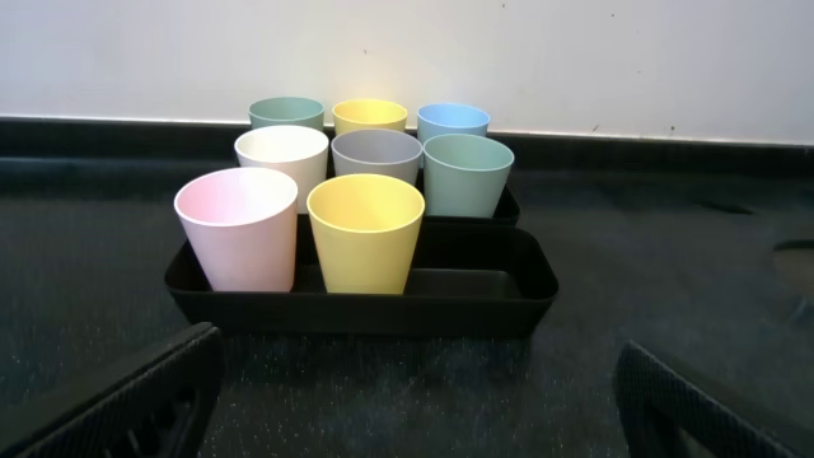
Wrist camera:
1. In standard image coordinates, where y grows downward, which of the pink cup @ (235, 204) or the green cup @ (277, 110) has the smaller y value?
the green cup
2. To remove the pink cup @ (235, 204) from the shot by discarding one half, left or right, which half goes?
left
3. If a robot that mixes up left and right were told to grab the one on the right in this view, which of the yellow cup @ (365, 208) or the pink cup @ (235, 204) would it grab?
the pink cup
